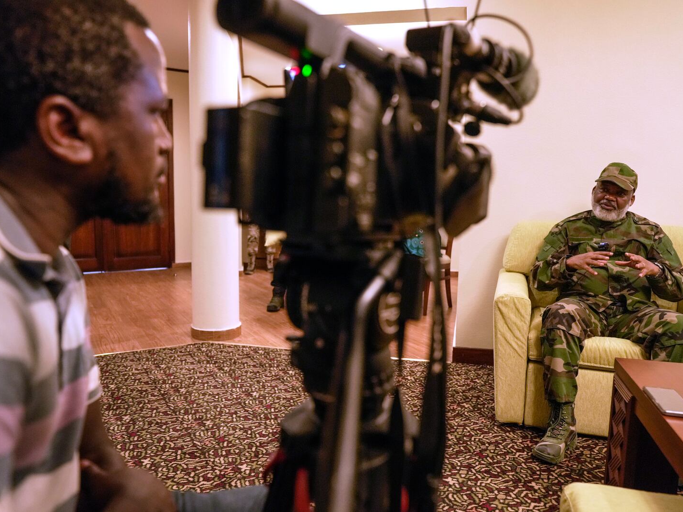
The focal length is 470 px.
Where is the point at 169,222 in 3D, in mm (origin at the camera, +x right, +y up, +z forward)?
(-2269, 436, 6199)

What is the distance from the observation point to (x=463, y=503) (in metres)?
1.55

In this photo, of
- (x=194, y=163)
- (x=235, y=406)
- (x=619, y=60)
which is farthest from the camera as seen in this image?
(x=194, y=163)

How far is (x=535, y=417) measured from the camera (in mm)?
2121

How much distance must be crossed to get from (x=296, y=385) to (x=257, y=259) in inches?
152

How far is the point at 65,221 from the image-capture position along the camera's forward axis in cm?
56

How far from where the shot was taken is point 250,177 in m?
0.47

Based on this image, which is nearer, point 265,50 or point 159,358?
point 265,50

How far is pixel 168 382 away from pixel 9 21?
7.52 feet

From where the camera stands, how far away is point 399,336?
0.56 meters

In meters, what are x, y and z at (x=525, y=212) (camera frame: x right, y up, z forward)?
(1.13, 0.27, 2.90)

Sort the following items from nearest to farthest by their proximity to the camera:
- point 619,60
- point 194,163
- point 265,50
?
point 265,50 → point 619,60 → point 194,163

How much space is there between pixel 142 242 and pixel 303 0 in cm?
381

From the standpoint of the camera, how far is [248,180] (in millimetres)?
472

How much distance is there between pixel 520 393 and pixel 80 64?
2111mm

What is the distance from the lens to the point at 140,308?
405cm

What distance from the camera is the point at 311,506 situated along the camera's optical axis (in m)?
0.54

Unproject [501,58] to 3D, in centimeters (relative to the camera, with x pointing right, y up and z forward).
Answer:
(19, 23, 56)

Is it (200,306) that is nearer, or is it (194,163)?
(200,306)

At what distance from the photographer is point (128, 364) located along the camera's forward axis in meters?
2.72

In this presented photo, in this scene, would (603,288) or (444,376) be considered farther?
(603,288)

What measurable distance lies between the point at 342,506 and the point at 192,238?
2.86 meters

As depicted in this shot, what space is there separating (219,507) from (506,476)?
4.29 feet
